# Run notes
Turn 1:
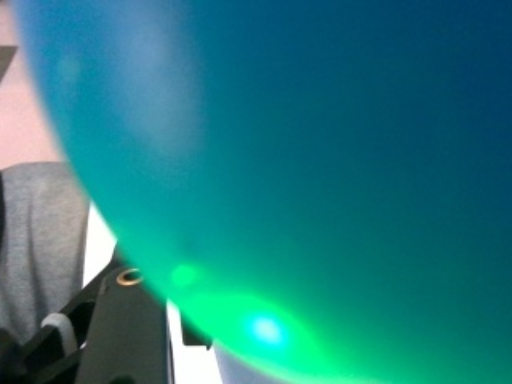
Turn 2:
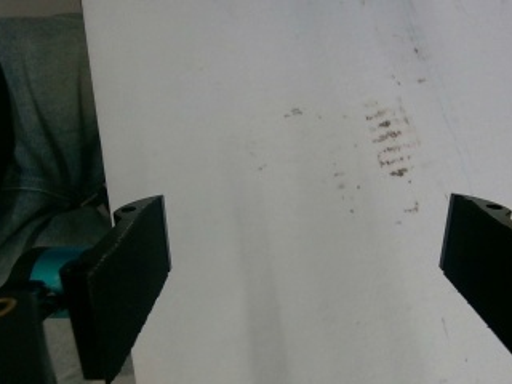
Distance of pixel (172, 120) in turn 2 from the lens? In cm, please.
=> 29
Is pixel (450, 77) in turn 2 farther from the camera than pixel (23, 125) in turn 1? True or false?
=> false
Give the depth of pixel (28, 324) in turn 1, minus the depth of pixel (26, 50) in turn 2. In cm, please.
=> -7
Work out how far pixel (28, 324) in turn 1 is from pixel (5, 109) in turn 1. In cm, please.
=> 124
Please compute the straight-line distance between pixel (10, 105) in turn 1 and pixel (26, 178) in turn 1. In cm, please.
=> 115
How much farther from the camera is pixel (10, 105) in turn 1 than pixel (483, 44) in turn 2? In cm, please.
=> 95
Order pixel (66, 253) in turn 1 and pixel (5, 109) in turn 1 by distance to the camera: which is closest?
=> pixel (66, 253) in turn 1
